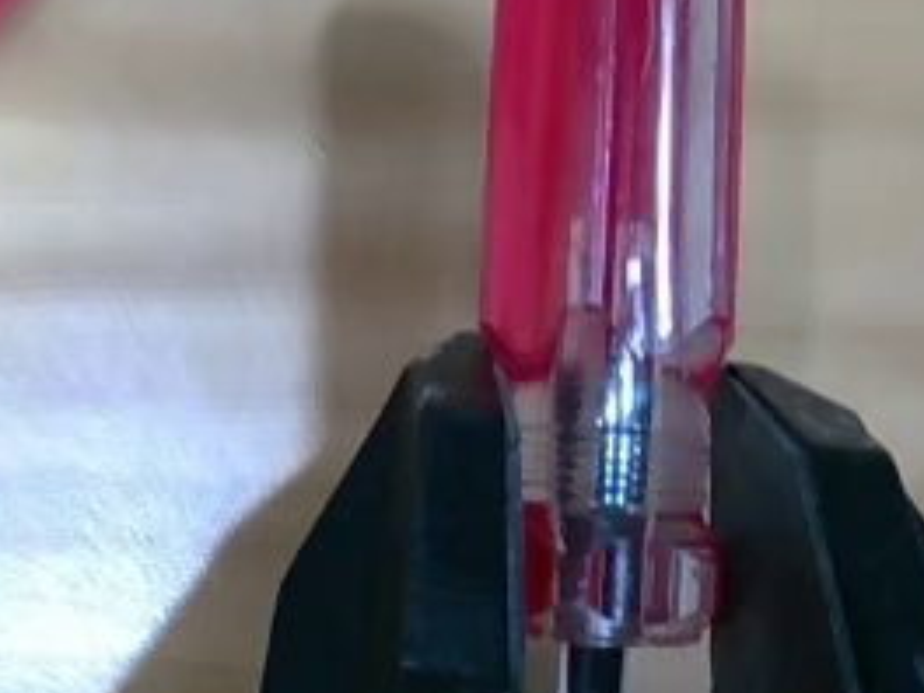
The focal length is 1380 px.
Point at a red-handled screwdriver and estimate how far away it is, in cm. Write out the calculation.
Location: (610, 229)
Edges: (489, 231), (737, 241)
Span in pixels = sqrt((737 - 489)^2 + (241 - 231)^2) = 248 px
Actual span: about 2.1 cm
Distance = focal length * actual span / span in pixels = 1380 * 2.1 / 248 = 11.7 cm
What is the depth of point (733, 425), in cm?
11.2
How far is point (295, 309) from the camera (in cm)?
14.9
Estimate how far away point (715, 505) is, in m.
0.115
